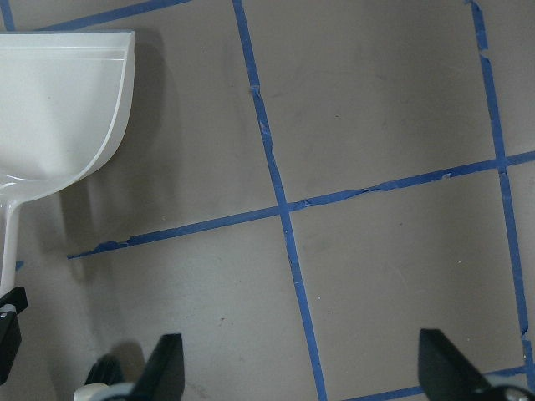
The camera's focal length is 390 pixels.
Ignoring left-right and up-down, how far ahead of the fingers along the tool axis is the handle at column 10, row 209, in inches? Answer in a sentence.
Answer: The forward offset of the handle at column 10, row 209 from the gripper's fingertips along the gripper's pointing direction is 8.7 inches.
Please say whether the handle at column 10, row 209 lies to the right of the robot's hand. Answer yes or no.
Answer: no
